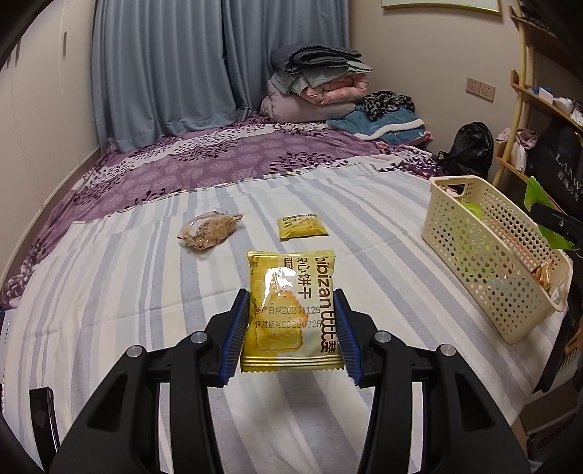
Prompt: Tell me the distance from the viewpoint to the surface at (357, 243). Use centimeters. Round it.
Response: Around 34 centimeters.

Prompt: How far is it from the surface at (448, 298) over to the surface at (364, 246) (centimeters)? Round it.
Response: Around 15 centimeters.

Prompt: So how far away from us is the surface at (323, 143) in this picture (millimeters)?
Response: Around 992 millimeters.

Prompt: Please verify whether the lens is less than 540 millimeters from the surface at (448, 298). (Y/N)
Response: Y.

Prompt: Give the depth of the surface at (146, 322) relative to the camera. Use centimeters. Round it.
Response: Around 23 centimeters.

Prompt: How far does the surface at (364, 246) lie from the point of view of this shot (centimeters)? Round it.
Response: Around 33 centimeters.

